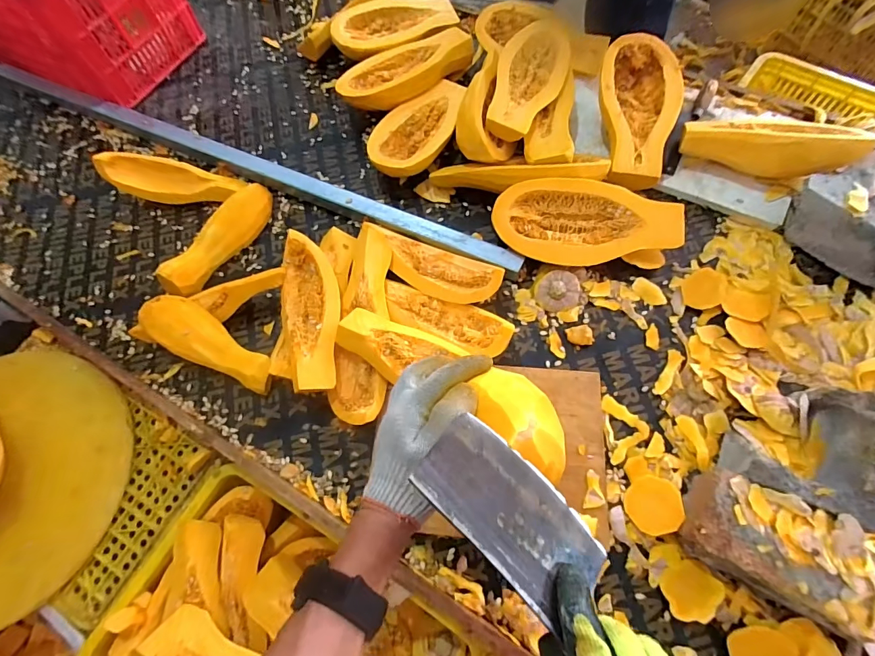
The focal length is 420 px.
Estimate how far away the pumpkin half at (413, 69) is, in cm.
102.4
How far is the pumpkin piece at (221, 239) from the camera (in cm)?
87.6
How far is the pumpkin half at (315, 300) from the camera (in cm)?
73.4
